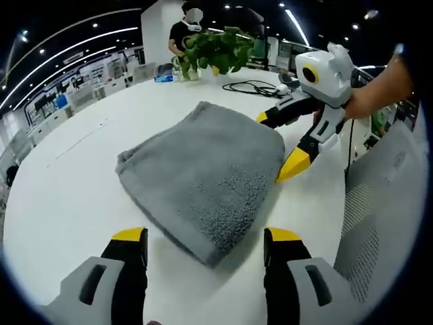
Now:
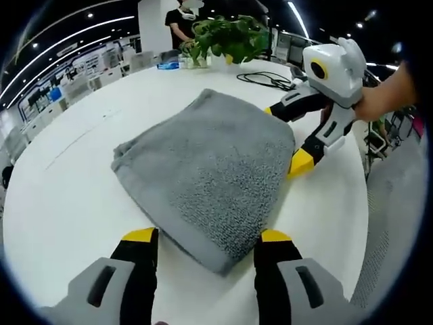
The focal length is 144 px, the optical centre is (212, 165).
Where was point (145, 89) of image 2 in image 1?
[139, 101]
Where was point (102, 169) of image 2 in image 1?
[94, 163]
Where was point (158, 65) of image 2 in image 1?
[155, 78]
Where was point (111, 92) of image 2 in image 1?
[111, 103]
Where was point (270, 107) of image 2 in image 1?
moved
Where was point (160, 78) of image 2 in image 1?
[157, 90]
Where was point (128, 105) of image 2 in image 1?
[122, 115]
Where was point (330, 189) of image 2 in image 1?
[286, 181]
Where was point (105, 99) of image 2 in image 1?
[105, 109]
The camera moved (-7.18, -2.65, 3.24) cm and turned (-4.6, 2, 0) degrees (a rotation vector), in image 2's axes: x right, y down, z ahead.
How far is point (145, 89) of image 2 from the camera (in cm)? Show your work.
In image 1: (139, 101)
Lens distortion: too large to triangulate
Estimated depth ≈ 40.5 cm
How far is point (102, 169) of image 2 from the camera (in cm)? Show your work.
In image 1: (94, 163)
Lens distortion: too large to triangulate
Estimated depth ≈ 17.1 cm
